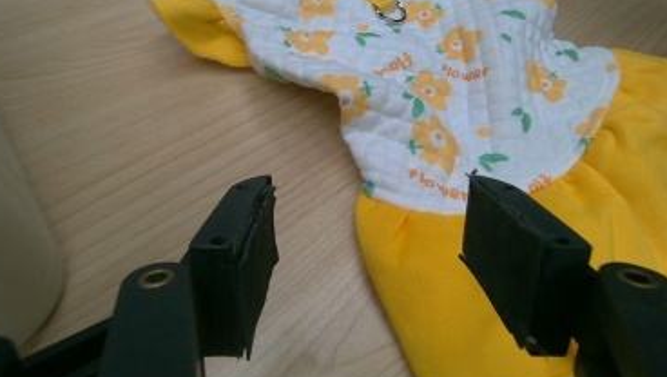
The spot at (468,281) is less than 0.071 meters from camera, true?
nope
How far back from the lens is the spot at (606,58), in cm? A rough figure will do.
23 centimeters
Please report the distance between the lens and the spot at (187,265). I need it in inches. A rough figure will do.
3 inches
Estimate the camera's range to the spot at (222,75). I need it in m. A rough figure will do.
0.23 meters
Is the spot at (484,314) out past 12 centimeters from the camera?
yep
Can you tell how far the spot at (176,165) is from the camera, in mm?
192 millimeters
